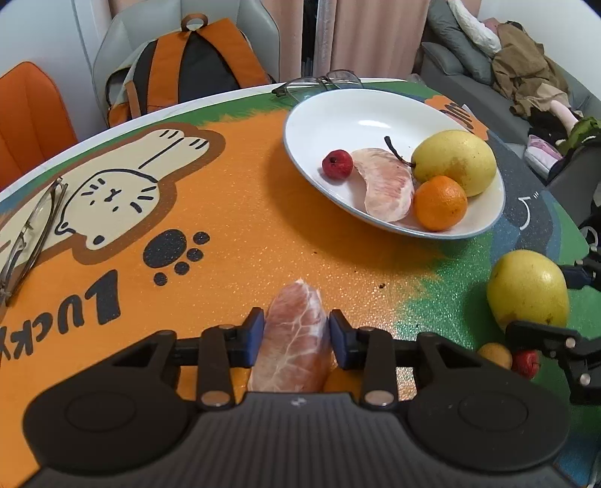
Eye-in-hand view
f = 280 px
Compared with the yellow pear at pixel 456,161, is the white bowl at pixel 338,113 closer to the camera?
[A] Yes [B] No

B

How far is the red berry at pixel 337,163 away from the yellow pear at pixel 456,161?
[A] 9.6 centimetres [B] 4.4 centimetres

A

Distance of the white bowl at pixel 338,113 relative to the pink pomelo segment at pixel 295,338?
[A] 5.1 centimetres [B] 22.7 centimetres [C] 10.8 centimetres

B

